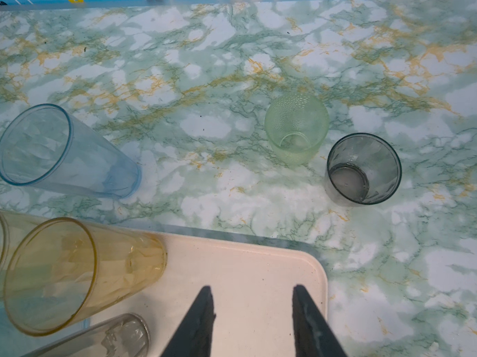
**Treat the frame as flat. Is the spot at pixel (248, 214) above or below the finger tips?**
Above

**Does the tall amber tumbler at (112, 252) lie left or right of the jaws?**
Left

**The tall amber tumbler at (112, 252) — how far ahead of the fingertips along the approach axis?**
0.087 m

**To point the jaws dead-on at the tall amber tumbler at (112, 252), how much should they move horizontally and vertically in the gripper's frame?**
Left 0.119 m / down 0.066 m

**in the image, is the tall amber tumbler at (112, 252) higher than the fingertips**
Yes

